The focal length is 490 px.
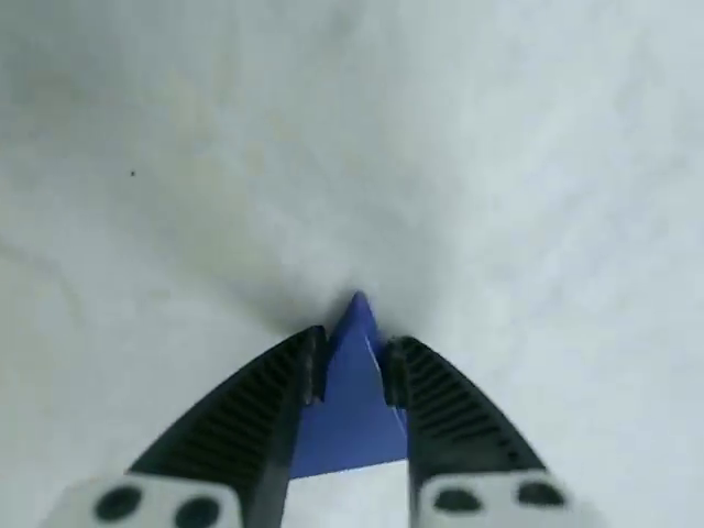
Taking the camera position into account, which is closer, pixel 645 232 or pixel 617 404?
pixel 645 232

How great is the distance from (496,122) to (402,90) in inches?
0.69

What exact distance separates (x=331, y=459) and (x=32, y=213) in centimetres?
8.8

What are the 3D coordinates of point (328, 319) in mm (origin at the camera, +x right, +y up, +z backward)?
(-8, -12, -112)

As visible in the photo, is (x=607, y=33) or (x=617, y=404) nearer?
(x=607, y=33)

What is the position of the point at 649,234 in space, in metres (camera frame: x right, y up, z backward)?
(0.054, 0.006, -0.094)

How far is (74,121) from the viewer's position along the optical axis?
9.6cm

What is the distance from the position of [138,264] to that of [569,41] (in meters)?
0.095

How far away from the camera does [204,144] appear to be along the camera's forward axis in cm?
9.5

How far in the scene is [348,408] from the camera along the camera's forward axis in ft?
0.382

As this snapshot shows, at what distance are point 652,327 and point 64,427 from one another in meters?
0.153

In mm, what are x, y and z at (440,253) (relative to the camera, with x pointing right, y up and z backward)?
(16, 2, -101)

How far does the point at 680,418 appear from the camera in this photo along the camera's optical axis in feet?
0.377

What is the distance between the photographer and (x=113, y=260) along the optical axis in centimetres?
11.0

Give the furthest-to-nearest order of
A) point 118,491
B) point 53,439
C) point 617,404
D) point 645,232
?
point 53,439 → point 617,404 → point 645,232 → point 118,491

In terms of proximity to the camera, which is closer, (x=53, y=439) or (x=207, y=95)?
(x=207, y=95)

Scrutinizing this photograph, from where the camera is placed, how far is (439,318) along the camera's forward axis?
0.109m

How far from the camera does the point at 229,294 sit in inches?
4.40

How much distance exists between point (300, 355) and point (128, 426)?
6.4cm

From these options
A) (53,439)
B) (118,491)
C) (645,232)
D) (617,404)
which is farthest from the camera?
(53,439)

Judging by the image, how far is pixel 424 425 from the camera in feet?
0.300

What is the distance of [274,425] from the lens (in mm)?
91

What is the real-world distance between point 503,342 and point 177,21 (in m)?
0.090
